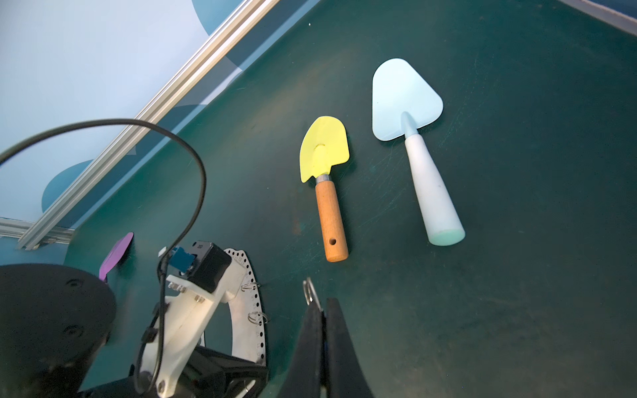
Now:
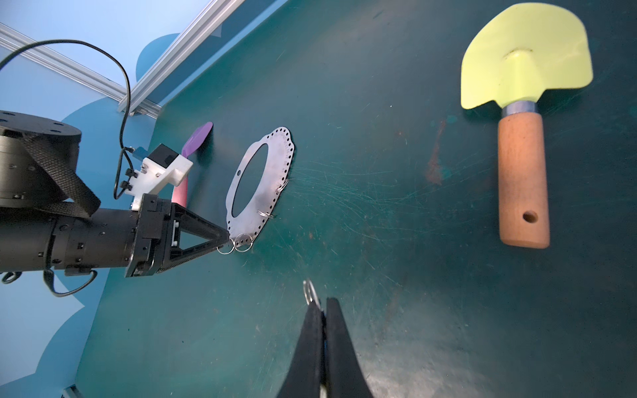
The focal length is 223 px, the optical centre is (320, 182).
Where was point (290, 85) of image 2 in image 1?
[200, 185]
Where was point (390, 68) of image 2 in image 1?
[264, 162]
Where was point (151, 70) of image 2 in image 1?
[61, 198]
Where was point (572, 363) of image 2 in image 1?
[372, 322]
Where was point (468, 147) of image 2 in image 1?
[310, 205]
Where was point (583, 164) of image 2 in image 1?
[358, 202]
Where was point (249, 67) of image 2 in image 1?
[165, 176]
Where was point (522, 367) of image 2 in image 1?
[354, 339]
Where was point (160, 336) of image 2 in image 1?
out of view
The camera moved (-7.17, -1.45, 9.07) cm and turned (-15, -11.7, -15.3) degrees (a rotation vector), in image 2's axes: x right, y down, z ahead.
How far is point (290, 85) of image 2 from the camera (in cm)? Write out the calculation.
Same point in image 1: (200, 185)
Lens distortion: small, but non-square pixels can throw off triangulation
Depth by eye ≈ 34.8 cm
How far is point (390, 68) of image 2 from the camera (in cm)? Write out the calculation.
Same point in image 1: (264, 162)
Lens distortion: small, but non-square pixels can throw off triangulation
Depth by eye ≈ 24.6 cm
